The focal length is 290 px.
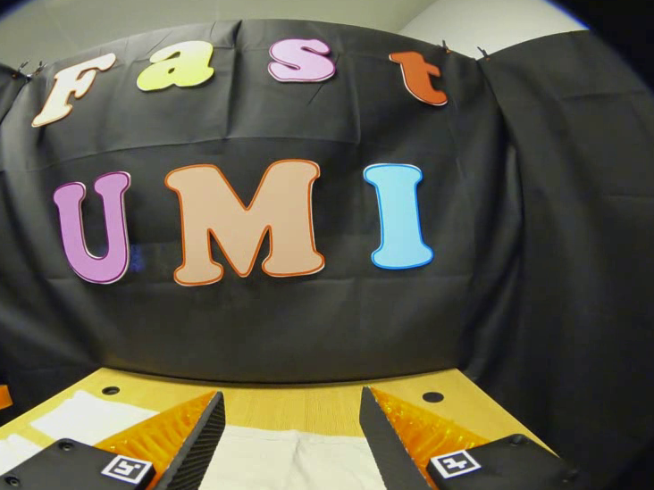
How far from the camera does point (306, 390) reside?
22.39 inches

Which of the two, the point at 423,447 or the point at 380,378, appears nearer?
the point at 423,447

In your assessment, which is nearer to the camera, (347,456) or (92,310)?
(347,456)

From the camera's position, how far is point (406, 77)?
0.624 meters

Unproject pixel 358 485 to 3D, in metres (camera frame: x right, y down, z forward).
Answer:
(0.064, 0.384, 0.269)

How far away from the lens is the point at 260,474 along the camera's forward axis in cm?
28.2

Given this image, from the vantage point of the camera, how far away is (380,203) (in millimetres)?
595

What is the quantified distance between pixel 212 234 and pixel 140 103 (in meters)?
0.446

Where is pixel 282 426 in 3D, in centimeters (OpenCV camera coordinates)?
(-7.1, 37.4, 42.1)

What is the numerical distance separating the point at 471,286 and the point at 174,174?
2.397 feet

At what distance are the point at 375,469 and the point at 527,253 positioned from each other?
2.183 ft

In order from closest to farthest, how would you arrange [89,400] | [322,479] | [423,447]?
[423,447]
[322,479]
[89,400]

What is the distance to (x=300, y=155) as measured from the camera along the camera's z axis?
571mm

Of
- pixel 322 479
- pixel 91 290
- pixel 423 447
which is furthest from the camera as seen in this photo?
pixel 91 290

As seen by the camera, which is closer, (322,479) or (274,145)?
(322,479)

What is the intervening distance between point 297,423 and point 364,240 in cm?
43.7

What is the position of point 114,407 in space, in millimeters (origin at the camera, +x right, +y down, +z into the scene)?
(-431, 376, 376)

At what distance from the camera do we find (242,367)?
0.558m

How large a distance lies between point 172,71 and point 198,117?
0.723 ft

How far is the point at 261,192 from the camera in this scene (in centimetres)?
55.1

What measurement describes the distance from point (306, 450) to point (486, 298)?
0.571m

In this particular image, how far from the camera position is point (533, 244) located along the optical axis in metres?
0.606

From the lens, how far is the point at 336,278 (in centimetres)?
58.3
